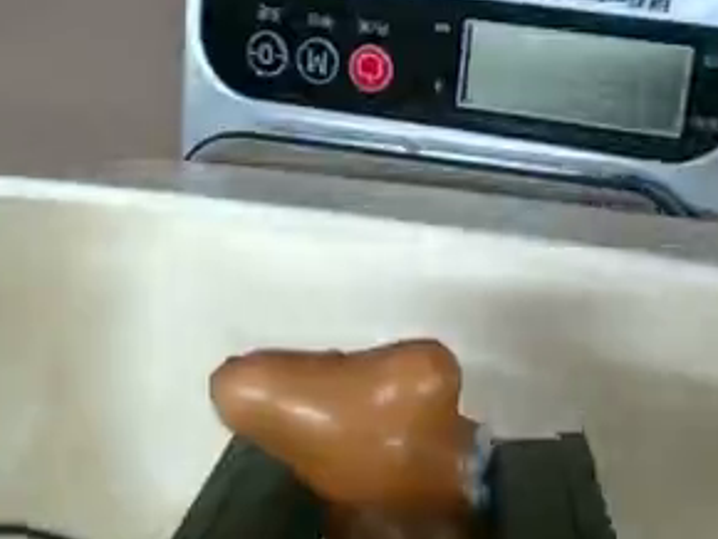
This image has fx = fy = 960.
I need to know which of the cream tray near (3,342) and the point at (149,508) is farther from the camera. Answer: the point at (149,508)
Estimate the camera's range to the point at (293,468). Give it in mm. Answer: about 132 millimeters
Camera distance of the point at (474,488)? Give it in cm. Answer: about 13.2 centimeters
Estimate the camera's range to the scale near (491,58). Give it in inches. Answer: about 8.9 inches
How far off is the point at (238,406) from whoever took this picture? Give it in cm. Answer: about 12.9 centimeters
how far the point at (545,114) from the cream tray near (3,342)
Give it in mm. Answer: about 137 millimeters
